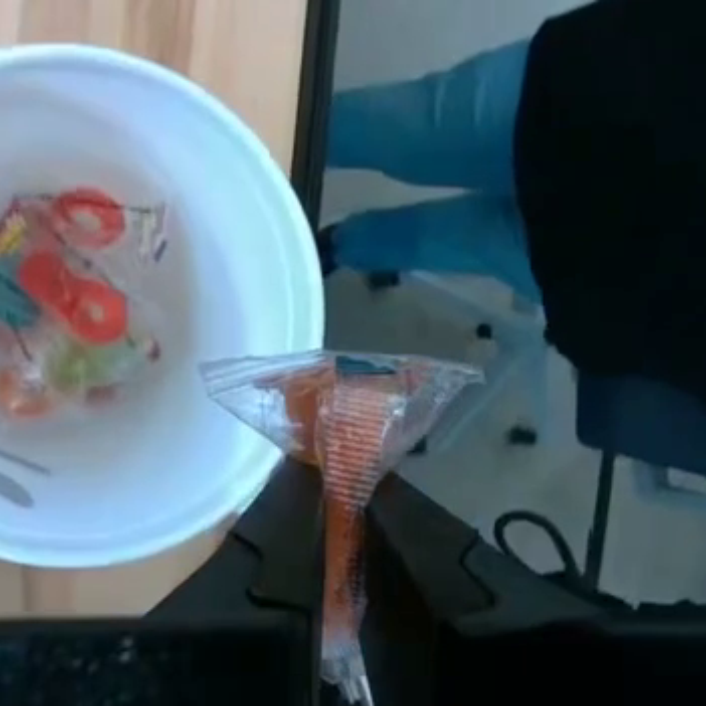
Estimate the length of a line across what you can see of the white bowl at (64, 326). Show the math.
Real span ≈ 14.2 cm
Edges: (64, 45), (64, 566)
Apparent span = 566 − 45 = 521 px
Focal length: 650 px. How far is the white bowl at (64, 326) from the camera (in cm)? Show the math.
Depth = focal length × real span ÷ apparent span = 650 × 14.2 ÷ 521 = 17.7 cm
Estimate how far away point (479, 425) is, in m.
1.58
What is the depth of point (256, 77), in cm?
33.0
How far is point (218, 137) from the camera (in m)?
0.21
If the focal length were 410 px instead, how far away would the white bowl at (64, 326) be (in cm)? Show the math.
Depth = focal length × real span ÷ apparent span = 410 × 14.2 ÷ 521 = 11.2 cm
